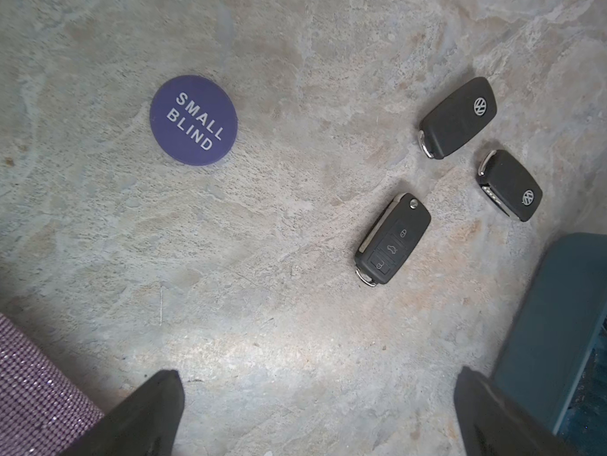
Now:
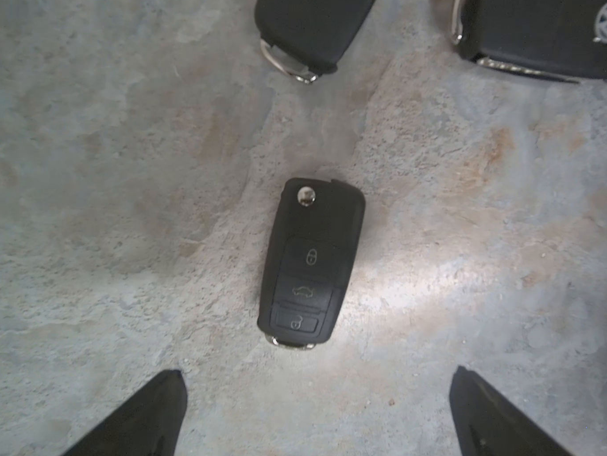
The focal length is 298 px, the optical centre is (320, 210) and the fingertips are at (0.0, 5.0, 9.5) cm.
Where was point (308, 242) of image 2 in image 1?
[405, 225]
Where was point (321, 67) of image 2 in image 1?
[438, 154]
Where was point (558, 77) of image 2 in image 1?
[505, 209]
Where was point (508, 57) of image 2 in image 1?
[495, 190]
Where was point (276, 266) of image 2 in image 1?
[386, 230]
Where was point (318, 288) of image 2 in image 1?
[398, 251]
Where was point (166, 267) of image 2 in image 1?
[320, 205]
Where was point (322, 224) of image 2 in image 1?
[414, 220]
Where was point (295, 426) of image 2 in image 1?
[329, 342]
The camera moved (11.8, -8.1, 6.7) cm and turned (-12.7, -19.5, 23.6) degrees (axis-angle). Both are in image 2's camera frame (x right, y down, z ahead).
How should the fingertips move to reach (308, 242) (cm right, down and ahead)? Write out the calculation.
In image 1: (405, 225)
Lens distortion: small
Corrected for the turn = (405, 225) rotated by (12.7, 19.5, -23.6) degrees = (517, 89)
Parallax in x = 517 - 308 = 209 px
Pixels from centre = 517 - 320 = 197 px
Depth = (focal length * move right - pixels from centre * move ahead) / parallax = (298 * 11.8 - 197 * 6.7) / 209 = (3516.4 - 1319.9) / 209 = 2196.5 / 209 = 10.5 cm
Right of the camera = (x - centre x) * depth / focal length = (308 - 320) * 10.5 / 298 = -0.4 cm
Down from the camera = (y - centre y) * depth / focal length = (242 - 210) * 10.5 / 298 = 1.1 cm
From the fingertips = (right, down, depth) - fingertips = (-0.4, 1.1, 10.5) - (0.0, 5.0, 9.5) = (-0.4, -3.9, 1.0) cm
Between the fingers? no
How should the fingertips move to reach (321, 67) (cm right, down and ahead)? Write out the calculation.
In image 1: (438, 154)
Lens distortion: small
Corrected for the turn = (438, 154) rotated by (12.7, 19.5, -23.6) degrees = (534, -23)
Parallax in x = 534 - 321 = 213 px
Pixels from centre = 534 - 320 = 214 px
Depth = (focal length * move right - pixels from centre * move ahead) / parallax = (298 * 11.8 - 214 * 6.7) / 213 = (3516.4 - 1433.8) / 213 = 2082.6 / 213 = 9.8 cm
Right of the camera ~ 0.0 cm
Down from the camera ~ -4.4 cm
From the fingertips = (right, down, depth) - fingertips = (0.0, -4.4, 9.8) - (0.0, 5.0, 9.5) = (0.0, -9.4, 0.3) cm
Between the fingers? no
